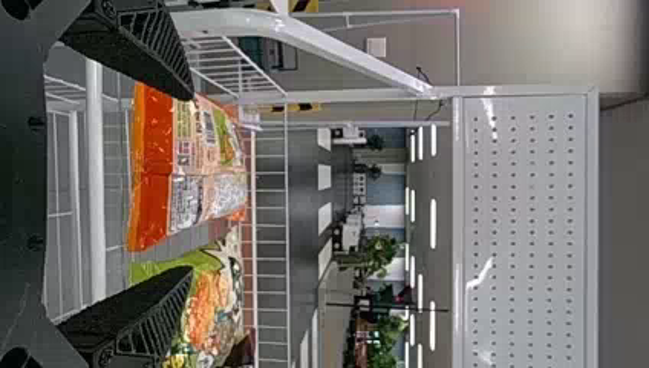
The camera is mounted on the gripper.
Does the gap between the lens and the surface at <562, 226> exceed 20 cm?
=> Yes
